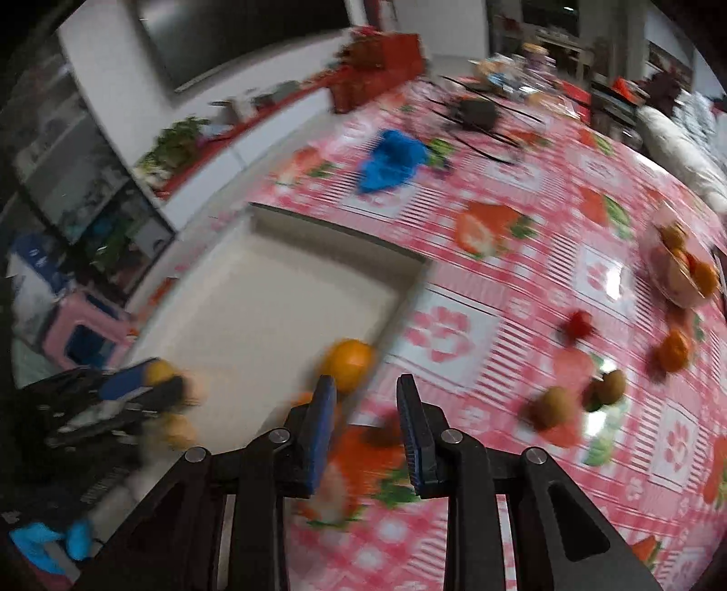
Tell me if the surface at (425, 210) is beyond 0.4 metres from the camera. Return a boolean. false
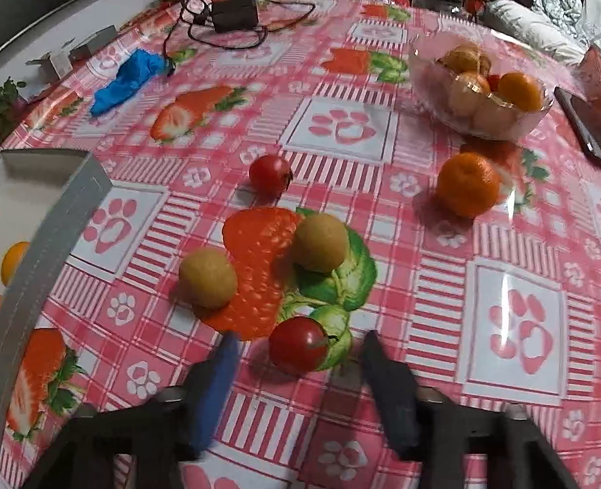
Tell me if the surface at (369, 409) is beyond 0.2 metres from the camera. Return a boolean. false
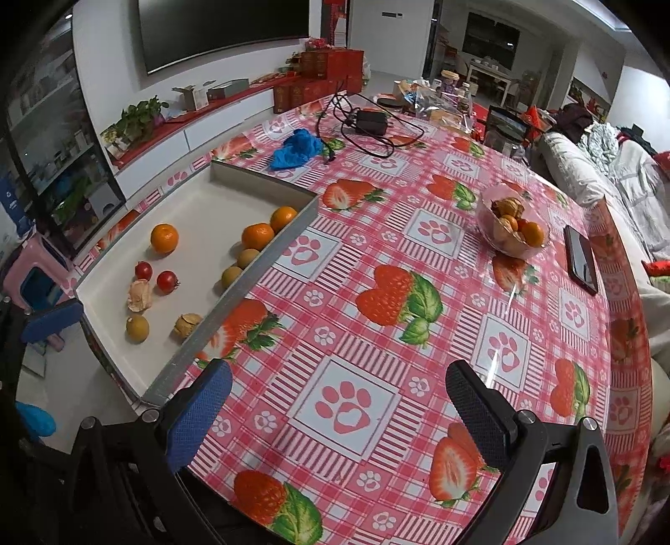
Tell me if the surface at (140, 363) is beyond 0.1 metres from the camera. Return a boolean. true
